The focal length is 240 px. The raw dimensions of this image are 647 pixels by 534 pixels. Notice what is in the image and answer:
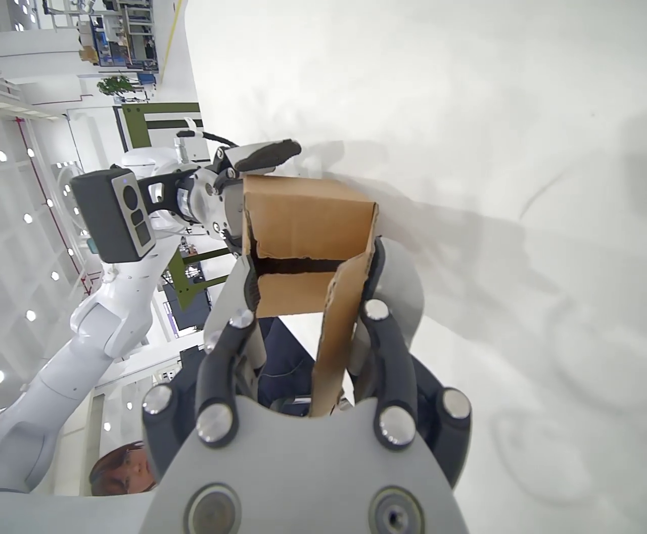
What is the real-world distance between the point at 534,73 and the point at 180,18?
158.92 inches

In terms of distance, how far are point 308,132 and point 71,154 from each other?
25.120 feet

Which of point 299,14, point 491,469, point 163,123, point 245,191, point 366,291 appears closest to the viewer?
point 366,291

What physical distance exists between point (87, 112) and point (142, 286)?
712.5cm

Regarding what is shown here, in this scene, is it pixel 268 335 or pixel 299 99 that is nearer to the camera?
pixel 299 99

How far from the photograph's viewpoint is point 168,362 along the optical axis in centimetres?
524.5

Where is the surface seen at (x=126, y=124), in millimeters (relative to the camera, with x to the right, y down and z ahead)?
(-552, -387, 671)

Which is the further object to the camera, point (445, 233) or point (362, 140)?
point (362, 140)

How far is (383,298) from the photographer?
9.1 cm

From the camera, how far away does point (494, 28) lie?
0.09 meters

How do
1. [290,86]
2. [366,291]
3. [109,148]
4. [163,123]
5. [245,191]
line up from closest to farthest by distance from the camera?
[366,291], [245,191], [290,86], [163,123], [109,148]

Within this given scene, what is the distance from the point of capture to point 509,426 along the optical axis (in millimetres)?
137

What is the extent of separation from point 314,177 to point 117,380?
6879 mm

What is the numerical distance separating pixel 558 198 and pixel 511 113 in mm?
43

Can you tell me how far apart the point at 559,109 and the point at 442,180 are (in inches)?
2.32

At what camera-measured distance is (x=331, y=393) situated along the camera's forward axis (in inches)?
3.83

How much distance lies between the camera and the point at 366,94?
162 millimetres

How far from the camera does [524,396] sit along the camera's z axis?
12.5 cm

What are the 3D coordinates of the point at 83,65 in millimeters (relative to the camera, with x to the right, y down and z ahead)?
(-4165, -3458, 3868)

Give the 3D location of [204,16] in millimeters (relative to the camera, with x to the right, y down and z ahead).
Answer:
(-185, -407, 375)

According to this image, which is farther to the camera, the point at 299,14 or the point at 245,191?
the point at 299,14

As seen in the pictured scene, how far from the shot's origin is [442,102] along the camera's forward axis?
0.12 m

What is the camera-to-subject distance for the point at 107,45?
3.68 metres
